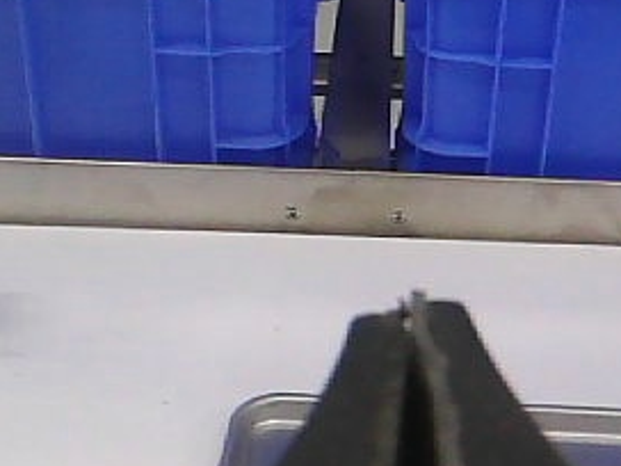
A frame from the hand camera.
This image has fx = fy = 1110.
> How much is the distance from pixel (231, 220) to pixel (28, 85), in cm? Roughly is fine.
That's roughly 13cm.
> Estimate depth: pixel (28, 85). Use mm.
Roughly 586mm.
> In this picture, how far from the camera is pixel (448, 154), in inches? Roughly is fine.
Roughly 23in.
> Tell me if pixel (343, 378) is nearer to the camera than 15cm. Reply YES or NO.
YES
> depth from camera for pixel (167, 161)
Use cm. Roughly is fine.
Roughly 61cm from the viewpoint.
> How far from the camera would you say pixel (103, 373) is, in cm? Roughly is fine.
49cm.
